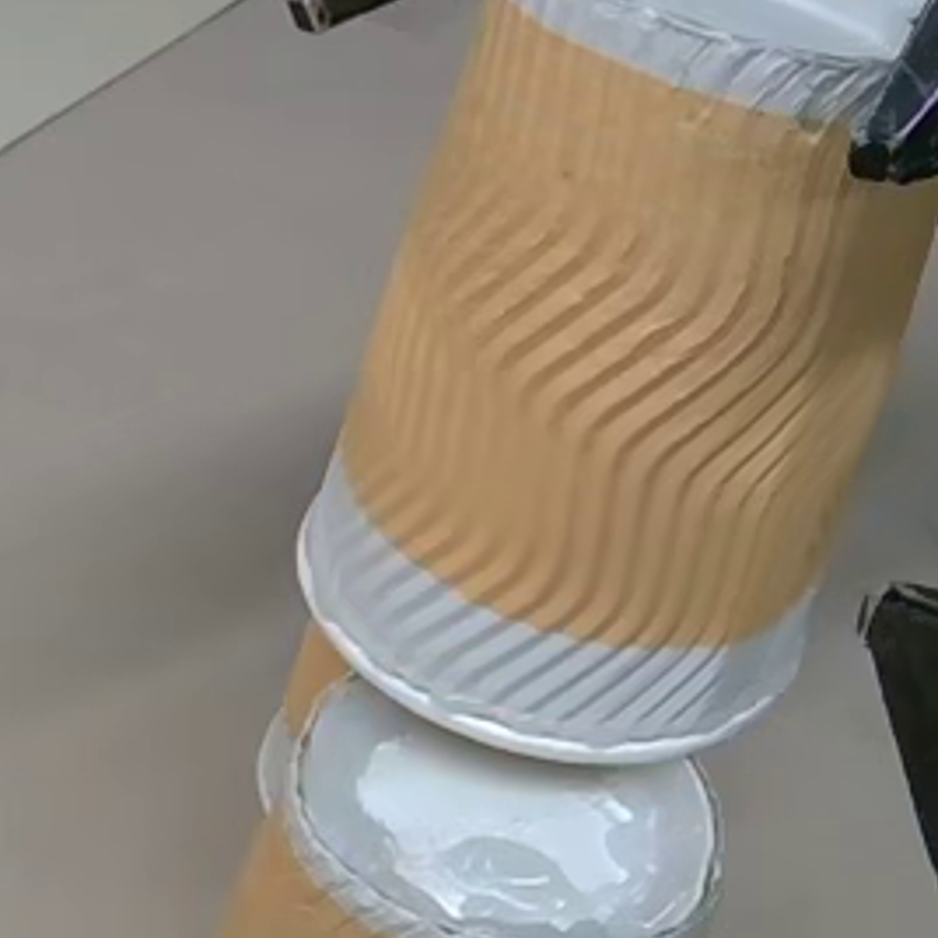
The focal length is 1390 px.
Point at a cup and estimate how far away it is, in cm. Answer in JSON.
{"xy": [649, 295], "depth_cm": 13.3}
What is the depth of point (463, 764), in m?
0.171
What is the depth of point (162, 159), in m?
0.484
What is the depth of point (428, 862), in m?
0.159
